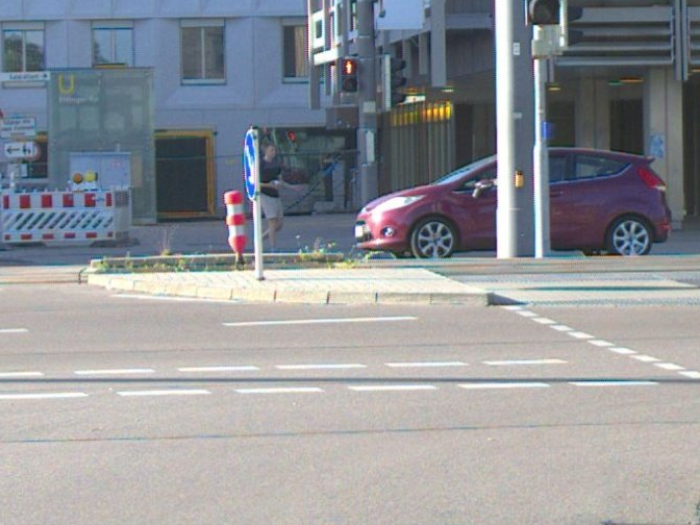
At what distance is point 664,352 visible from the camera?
78.8 ft

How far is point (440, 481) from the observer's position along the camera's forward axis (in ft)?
51.1

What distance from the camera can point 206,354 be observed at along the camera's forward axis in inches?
947

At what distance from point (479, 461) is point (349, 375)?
5.81 m

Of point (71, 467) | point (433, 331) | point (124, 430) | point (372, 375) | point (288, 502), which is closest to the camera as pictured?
point (288, 502)

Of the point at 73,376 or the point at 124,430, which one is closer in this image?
the point at 124,430

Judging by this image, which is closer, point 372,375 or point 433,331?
point 372,375

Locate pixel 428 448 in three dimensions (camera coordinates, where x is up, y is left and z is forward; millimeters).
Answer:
(-893, -381, 17309)

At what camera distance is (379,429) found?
18401 millimetres

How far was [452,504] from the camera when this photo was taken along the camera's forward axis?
1463cm

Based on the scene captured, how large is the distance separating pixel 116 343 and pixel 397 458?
334 inches

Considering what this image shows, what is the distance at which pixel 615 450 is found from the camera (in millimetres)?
17137

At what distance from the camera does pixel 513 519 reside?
14058 mm

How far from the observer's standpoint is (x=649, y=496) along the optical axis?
48.7 feet

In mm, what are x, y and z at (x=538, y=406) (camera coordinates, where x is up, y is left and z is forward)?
(-790, -1034, 19702)

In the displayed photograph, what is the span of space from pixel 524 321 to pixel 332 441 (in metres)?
9.09

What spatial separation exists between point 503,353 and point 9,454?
7281mm

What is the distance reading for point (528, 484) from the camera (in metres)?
15.3

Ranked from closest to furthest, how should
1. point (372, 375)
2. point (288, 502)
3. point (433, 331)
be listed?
point (288, 502), point (372, 375), point (433, 331)

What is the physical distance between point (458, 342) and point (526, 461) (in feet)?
28.0

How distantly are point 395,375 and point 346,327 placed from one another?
174 inches

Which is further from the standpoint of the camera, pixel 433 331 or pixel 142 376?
pixel 433 331

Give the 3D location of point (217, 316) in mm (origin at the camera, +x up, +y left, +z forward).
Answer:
(-418, 1032, 27760)
